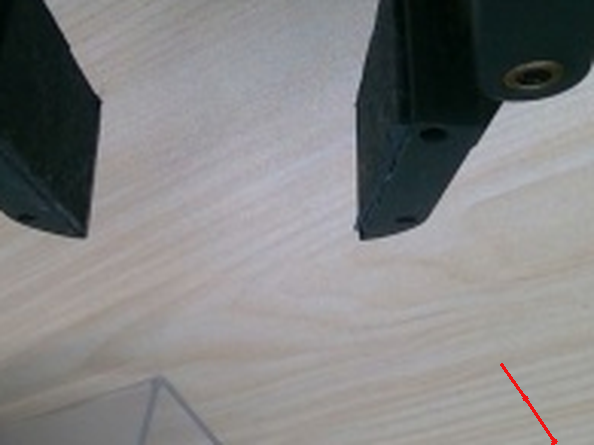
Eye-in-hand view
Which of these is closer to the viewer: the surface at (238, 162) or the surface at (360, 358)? The surface at (238, 162)
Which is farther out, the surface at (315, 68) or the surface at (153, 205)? The surface at (153, 205)
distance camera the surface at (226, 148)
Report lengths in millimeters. 161mm
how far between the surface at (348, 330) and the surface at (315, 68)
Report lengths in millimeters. 82mm
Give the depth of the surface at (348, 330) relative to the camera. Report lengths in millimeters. 195mm
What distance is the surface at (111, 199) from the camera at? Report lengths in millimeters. 172mm
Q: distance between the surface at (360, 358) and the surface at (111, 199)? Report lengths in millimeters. 87mm
